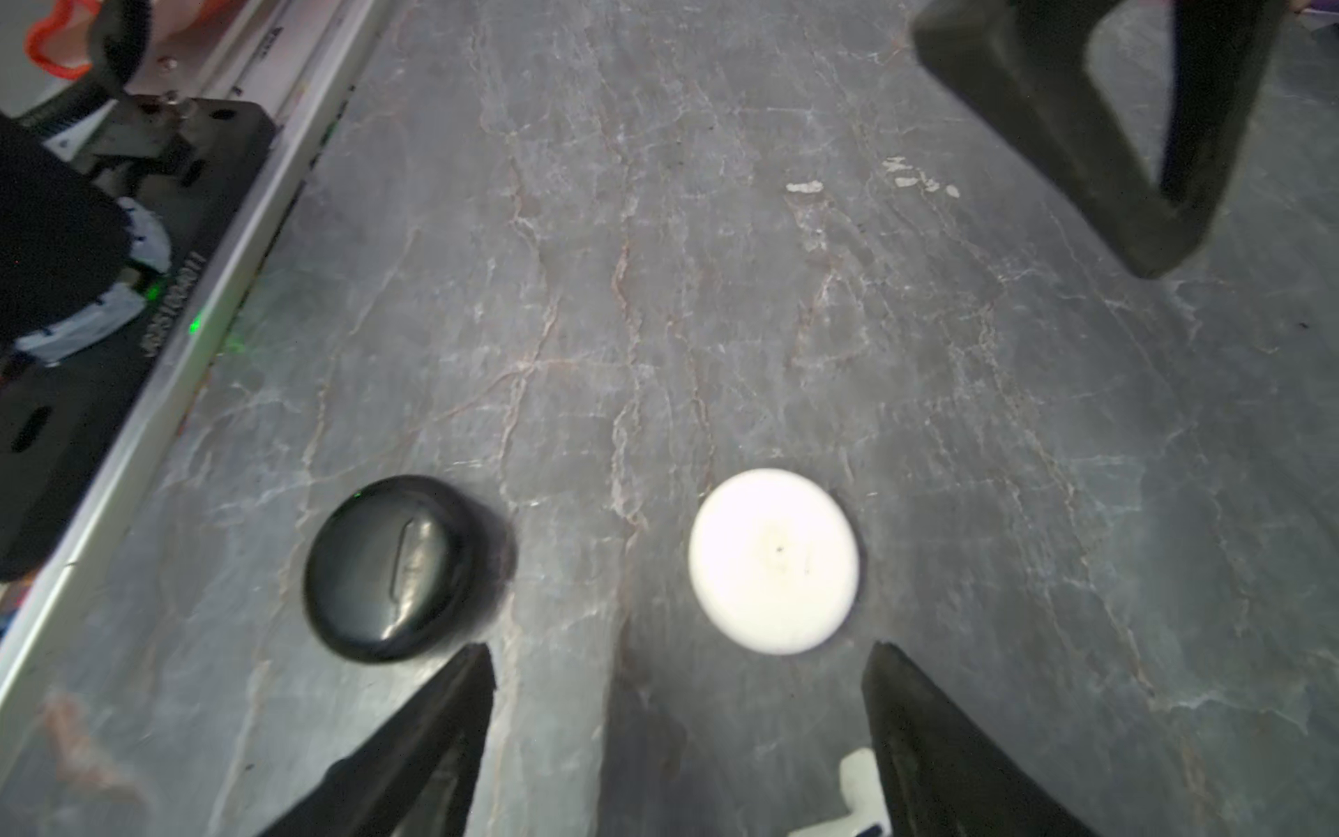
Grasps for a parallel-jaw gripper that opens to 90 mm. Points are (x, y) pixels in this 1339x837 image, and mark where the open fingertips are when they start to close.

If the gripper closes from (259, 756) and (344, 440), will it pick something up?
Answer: No

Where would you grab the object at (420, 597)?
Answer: [[351, 704], [456, 453]]

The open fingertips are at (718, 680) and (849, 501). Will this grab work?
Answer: Yes

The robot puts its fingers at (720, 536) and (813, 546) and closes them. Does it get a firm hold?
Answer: No

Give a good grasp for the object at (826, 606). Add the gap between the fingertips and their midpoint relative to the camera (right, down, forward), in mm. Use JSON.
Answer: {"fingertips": [[700, 462], [842, 679]], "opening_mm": 72, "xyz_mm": [28, 47, 147]}

